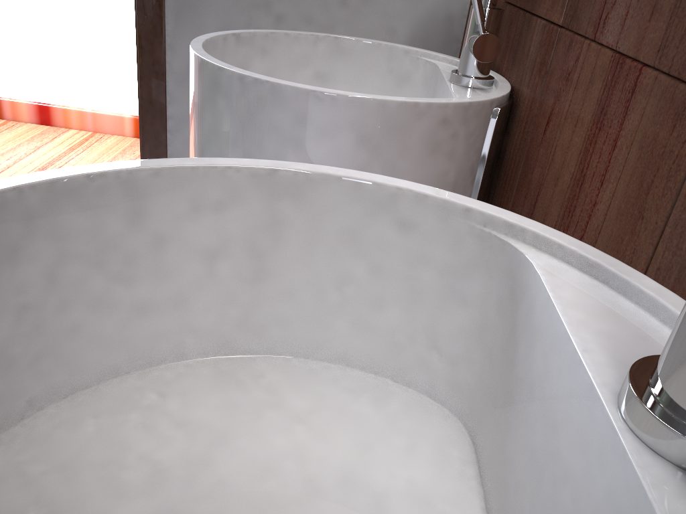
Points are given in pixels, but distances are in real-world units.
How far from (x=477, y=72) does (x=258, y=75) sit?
11.7 inches

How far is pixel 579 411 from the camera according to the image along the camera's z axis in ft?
0.84

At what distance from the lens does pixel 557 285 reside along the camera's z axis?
1.04 ft

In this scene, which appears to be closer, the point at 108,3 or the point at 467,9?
the point at 467,9

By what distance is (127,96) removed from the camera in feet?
9.49

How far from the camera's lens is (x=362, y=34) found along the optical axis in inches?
47.5

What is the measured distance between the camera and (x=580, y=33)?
54 centimetres

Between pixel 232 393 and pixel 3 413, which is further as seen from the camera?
pixel 232 393

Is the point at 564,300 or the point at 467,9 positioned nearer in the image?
the point at 564,300

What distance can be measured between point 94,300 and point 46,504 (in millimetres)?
121

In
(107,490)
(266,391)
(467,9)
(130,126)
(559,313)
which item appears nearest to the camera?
(559,313)

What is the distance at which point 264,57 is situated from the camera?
36.1 inches

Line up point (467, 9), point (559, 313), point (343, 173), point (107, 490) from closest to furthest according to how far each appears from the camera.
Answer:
point (559, 313) < point (107, 490) < point (343, 173) < point (467, 9)

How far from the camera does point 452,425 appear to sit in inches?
16.5

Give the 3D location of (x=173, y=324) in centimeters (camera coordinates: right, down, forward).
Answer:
(-12, 5, 42)

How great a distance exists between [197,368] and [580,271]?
0.27m

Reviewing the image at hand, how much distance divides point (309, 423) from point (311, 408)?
0.01m

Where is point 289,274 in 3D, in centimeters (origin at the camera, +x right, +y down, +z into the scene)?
(-4, 1, 43)

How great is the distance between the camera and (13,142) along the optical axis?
2.71m

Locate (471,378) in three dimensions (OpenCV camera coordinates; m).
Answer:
(0.09, 0.08, 0.41)

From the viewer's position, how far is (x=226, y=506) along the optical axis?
0.34 metres

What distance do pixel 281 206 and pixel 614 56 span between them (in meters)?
0.29

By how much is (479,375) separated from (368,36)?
3.18 ft
